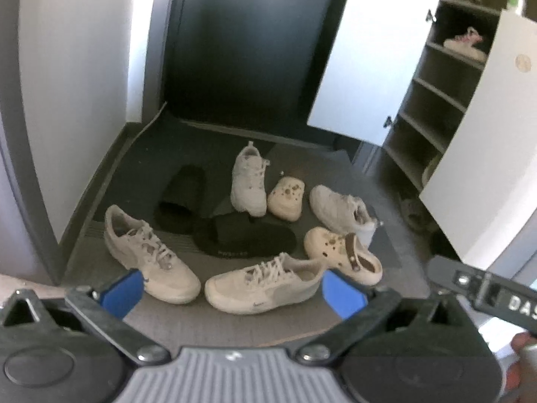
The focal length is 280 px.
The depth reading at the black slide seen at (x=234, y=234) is 69.3 cm.
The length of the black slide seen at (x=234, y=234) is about 28.4 cm.
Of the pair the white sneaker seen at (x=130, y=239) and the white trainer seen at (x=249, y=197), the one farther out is the white trainer.
